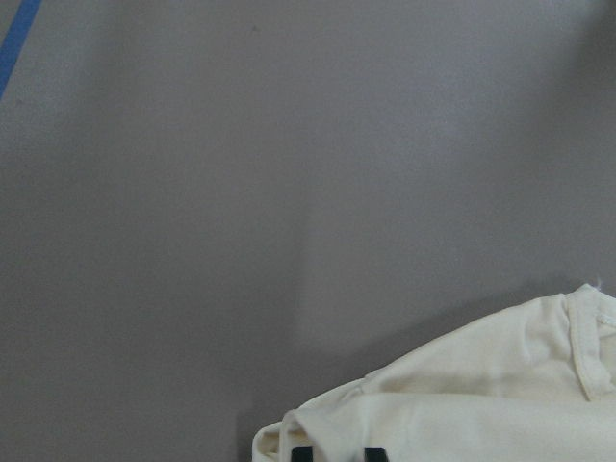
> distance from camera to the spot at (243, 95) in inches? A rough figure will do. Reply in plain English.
Around 10 in.
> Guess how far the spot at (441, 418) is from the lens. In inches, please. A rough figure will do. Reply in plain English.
I'd say 8 in.
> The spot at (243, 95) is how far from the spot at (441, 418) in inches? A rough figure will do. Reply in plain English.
Approximately 7 in.
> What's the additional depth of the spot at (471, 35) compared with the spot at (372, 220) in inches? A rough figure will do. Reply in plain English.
My estimate is 2 in.
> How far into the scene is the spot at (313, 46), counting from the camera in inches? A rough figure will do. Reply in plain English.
Around 10 in.
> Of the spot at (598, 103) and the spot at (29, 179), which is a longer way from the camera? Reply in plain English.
The more distant is the spot at (598, 103).
